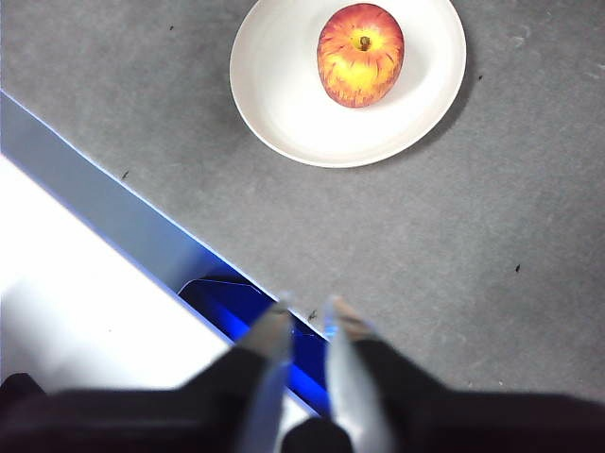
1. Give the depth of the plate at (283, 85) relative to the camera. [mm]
393 millimeters
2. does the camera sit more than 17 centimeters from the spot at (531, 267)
Yes
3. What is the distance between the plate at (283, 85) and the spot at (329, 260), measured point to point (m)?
0.169 meters
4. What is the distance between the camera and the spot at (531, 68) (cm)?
36.2 centimeters
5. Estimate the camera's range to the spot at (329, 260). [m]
0.354 meters
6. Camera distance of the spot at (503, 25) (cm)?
37.6 centimeters
